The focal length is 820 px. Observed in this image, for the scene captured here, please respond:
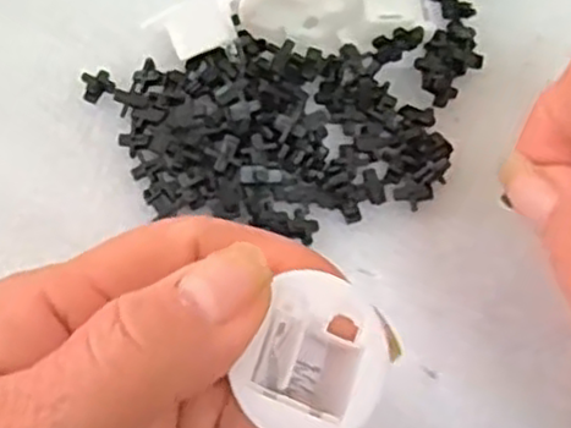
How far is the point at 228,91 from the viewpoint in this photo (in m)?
0.24

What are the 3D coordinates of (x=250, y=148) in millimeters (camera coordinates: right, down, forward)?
(-11, -19, 235)

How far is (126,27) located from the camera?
0.840 ft

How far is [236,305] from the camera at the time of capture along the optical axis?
5.85 inches

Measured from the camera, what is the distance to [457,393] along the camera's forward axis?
225 millimetres

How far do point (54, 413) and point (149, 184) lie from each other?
104 mm

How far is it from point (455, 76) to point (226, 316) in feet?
0.45

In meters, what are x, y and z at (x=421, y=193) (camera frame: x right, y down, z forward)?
(0.036, -0.006, 0.243)

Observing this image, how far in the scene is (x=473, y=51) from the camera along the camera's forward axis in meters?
0.26

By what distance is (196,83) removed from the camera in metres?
0.24

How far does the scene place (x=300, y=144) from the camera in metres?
0.24

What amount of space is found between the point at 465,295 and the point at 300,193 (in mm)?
52

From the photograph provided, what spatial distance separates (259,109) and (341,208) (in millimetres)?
36

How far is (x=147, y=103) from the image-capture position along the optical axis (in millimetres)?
240

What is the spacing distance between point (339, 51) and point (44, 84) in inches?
3.58

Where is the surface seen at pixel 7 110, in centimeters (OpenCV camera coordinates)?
(-8.4, -3.1, 23.6)

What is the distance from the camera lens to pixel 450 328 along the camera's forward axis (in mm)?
232
